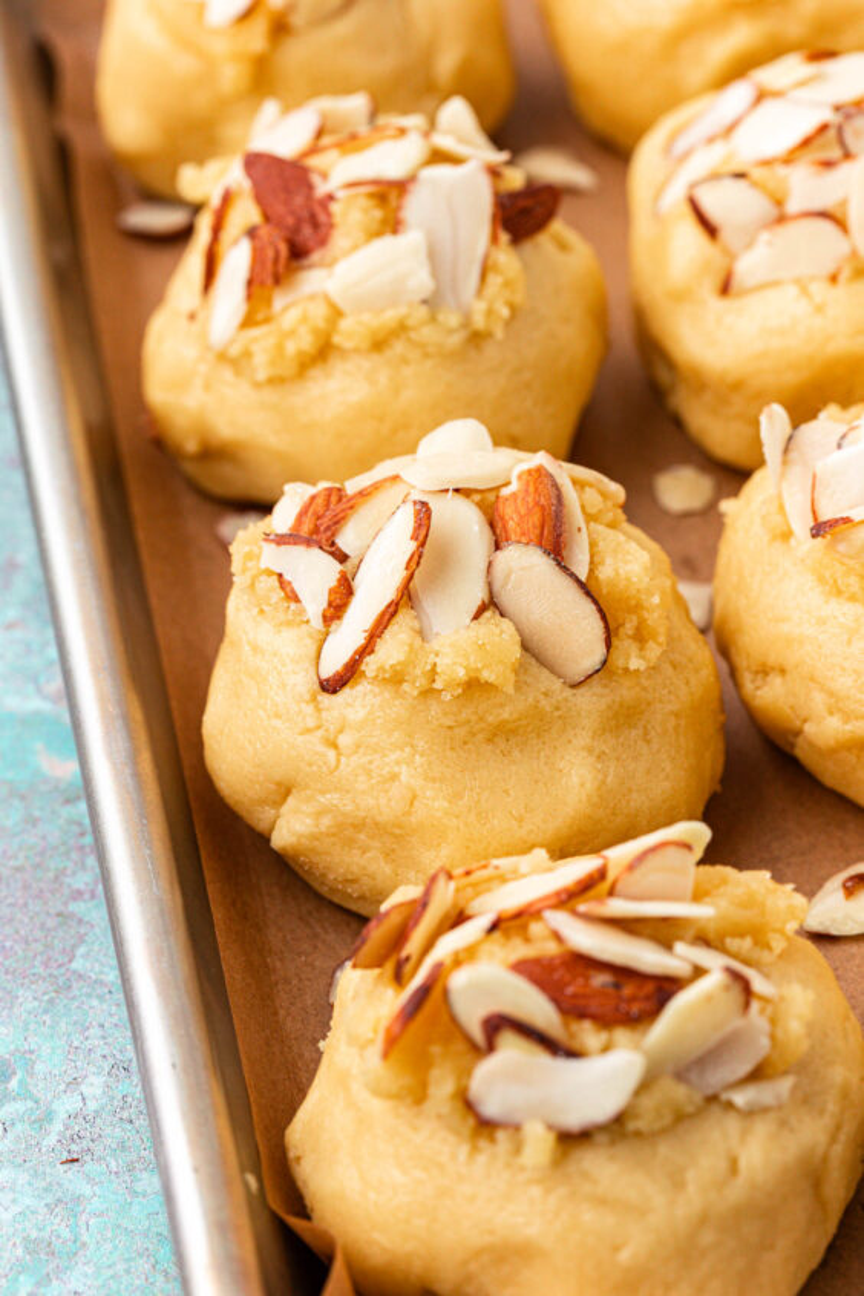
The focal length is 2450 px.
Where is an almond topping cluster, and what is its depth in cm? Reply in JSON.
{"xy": [576, 984], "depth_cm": 20.7}
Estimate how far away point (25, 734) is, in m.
0.277
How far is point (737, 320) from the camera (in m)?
0.278
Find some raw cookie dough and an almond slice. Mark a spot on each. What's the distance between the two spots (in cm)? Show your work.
Raw cookie dough: at (461, 682), depth ≈ 23.3 cm
Almond slice: at (376, 593), depth ≈ 23.5 cm
Difference across the image ≈ 1.2 cm
Depth difference = 23.5 - 23.3 = 0.2 cm
Distance = √(difference across the image² + depth difference²) = √(1.2² + 0.2²) = 1.2 cm
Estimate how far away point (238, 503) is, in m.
0.292
